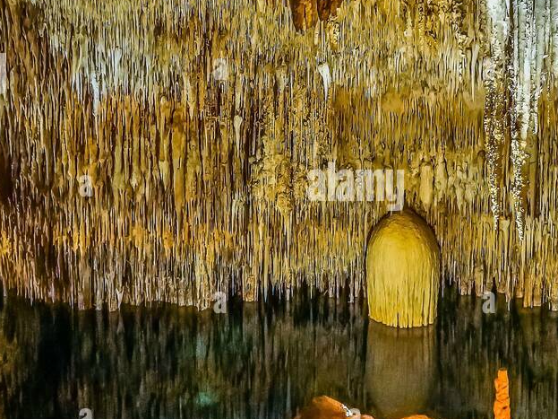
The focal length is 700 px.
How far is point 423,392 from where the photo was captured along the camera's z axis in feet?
21.5

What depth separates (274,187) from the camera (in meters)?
7.58

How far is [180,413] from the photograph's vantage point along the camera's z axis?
6.47 meters

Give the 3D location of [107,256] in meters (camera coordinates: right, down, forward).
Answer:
(-1.77, 0.49, 7.55)

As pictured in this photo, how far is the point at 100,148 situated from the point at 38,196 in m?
0.78

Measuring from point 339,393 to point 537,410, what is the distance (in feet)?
6.09

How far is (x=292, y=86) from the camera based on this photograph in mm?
6654

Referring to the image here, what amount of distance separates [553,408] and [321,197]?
3.28m

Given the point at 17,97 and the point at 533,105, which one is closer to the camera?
the point at 533,105

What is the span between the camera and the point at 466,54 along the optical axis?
5.82 meters

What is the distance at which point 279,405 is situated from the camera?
649cm

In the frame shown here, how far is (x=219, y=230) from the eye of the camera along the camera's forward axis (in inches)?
303

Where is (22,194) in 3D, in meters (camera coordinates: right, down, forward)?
(-2.41, -0.14, 6.94)

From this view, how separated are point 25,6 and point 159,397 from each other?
11.7ft

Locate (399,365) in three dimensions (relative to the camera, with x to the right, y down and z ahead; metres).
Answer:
(1.25, 1.61, 7.06)

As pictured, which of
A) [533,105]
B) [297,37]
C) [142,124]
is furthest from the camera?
[142,124]

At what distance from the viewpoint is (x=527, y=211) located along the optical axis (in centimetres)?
757

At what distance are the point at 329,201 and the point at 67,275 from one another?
287cm

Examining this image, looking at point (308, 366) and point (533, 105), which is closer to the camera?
point (533, 105)

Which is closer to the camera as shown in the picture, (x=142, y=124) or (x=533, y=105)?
(x=533, y=105)

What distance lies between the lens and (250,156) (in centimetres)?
727

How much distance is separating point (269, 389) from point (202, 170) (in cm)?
231

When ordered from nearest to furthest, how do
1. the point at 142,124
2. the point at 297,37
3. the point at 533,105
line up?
the point at 533,105
the point at 297,37
the point at 142,124
